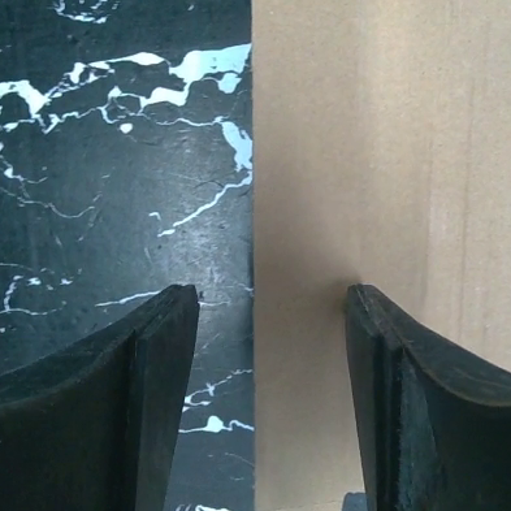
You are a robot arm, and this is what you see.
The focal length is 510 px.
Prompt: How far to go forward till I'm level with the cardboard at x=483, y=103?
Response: 4.7 cm ahead.

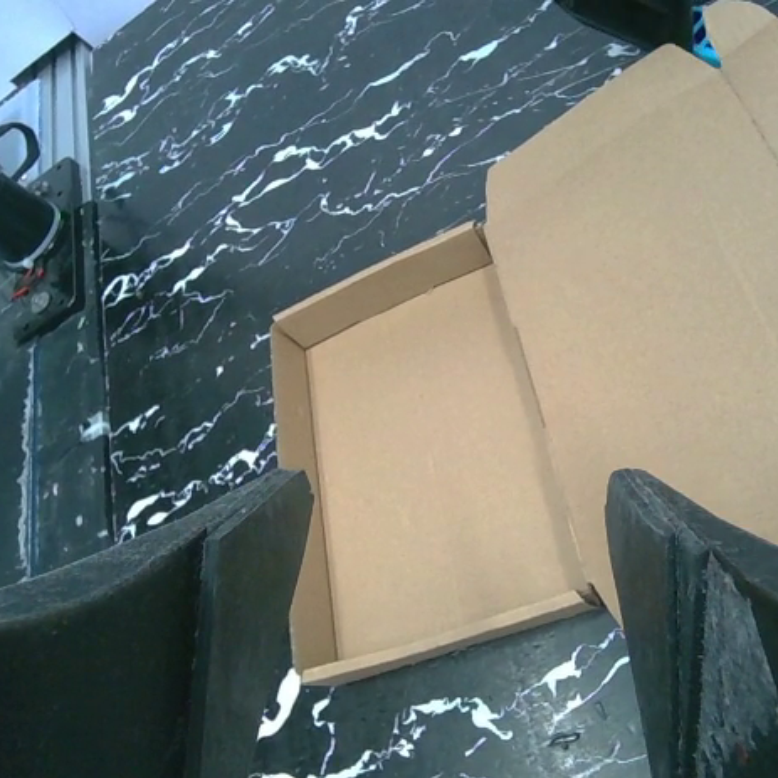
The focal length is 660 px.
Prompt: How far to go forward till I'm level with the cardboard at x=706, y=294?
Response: 12.0 cm ahead.

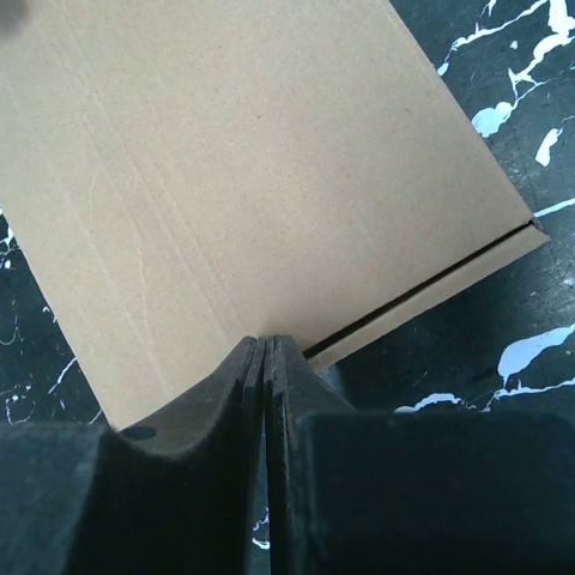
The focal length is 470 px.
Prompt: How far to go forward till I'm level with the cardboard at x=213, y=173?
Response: 4.8 cm ahead.

